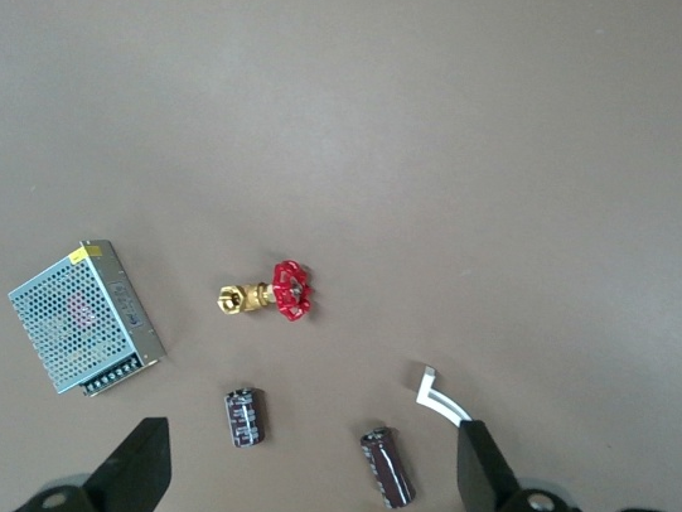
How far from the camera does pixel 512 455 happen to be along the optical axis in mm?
416

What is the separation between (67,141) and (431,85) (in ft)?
1.175

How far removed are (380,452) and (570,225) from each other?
0.247 m

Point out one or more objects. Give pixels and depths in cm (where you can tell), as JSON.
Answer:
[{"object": "valve", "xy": [281, 295], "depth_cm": 40.0}, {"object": "mesh-covered power supply", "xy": [87, 319]}]

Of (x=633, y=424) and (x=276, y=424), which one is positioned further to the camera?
(x=276, y=424)

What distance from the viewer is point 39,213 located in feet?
1.634

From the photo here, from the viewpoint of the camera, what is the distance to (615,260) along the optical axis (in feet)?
1.282

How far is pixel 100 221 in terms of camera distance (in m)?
0.485

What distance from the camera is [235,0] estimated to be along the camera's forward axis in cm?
44.3

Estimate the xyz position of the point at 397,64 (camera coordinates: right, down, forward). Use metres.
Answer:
(0.048, -0.163, 0.417)

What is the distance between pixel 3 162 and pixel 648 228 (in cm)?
61.0

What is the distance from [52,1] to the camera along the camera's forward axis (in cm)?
48.0

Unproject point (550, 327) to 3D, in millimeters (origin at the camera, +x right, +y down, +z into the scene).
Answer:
(174, 59, 404)

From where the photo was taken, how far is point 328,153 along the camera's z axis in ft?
1.422

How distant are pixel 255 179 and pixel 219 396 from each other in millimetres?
210

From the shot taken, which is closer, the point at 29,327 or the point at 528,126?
the point at 528,126

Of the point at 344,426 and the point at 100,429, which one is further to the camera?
the point at 100,429

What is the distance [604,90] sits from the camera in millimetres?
385
